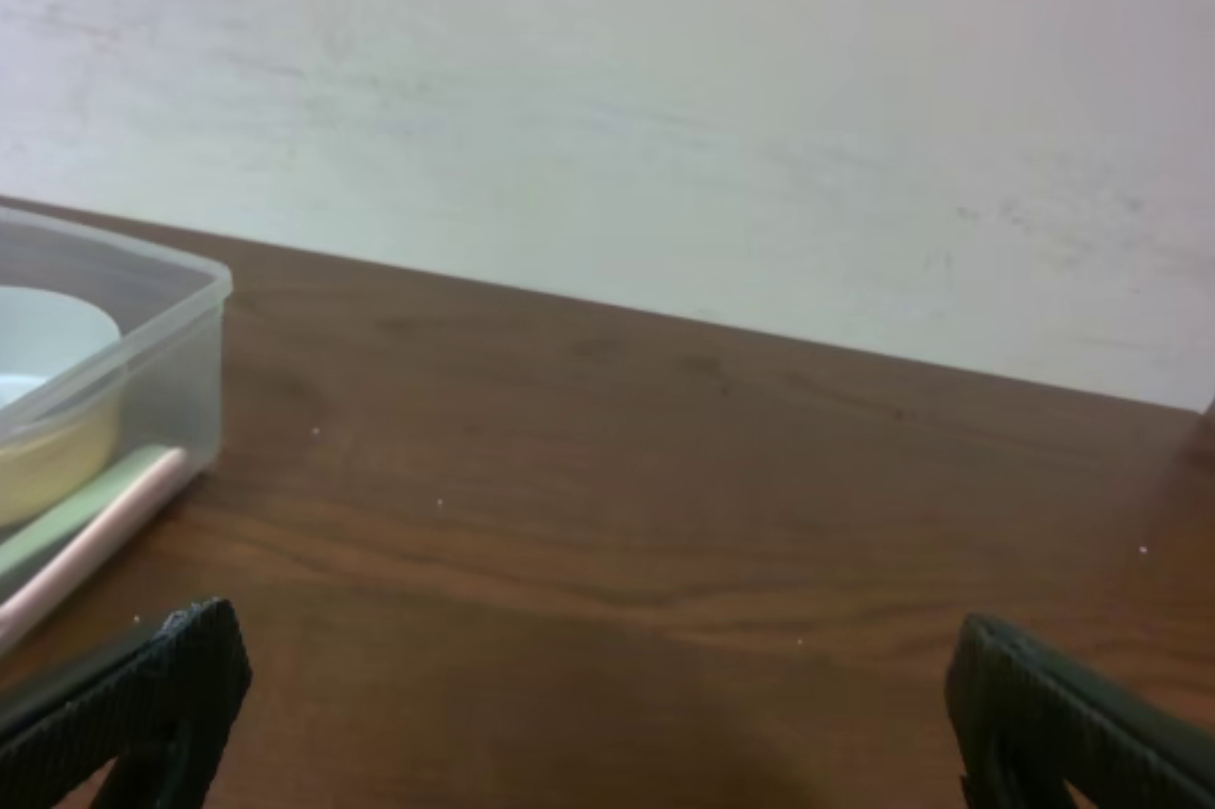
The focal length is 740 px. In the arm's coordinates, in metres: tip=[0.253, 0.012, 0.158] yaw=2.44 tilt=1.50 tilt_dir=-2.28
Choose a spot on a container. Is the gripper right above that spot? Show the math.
Container: pixel (42, 322)
Where the gripper would land: below the picture
Error right in the picture ~ -0.236 m
Error up in the picture ~ 0.234 m
Picture right, in the arm's axes = (cos(yaw), sin(yaw)) = (cos(2.44), sin(2.44)) = (-0.764, 0.645)
Picture up, in the arm's axes = (-sin(yaw), cos(yaw)) = (-0.645, -0.764)
Move = error right * picture right + error up * picture up = -0.236 * (-0.764, 0.645) + 0.234 * (-0.645, -0.764) = (0.029, -0.331) m
Goal = tip + move = (0.253, 0.012) + (0.029, -0.331) = (0.282, -0.319) m
Length of the move = sqrt(0.029**2 + (-0.331)**2) = 0.332 m
Lined up (within 0.02 m)? 0.332 >= 0.02, so no
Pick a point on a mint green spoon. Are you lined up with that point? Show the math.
Mint green spoon: pixel (7, 559)
Where the gripper would land: below the picture
Error right in the picture ~ -0.196 m
Error up in the picture ~ 0.136 m
Picture right, in the arm's axes = (cos(yaw), sin(yaw)) = (cos(2.44), sin(2.44)) = (-0.764, 0.645)
Picture up, in the arm's axes = (-sin(yaw), cos(yaw)) = (-0.645, -0.764)
Move = error right * picture right + error up * picture up = -0.196 * (-0.764, 0.645) + 0.136 * (-0.645, -0.764) = (0.062, -0.230) m
Goal = tip + move = (0.253, 0.012) + (0.062, -0.230) = (0.315, -0.218) m
Length of the move = sqrt(0.062**2 + (-0.230)**2) = 0.238 m
Lined up (within 0.02 m)? 0.238 >= 0.02, so no
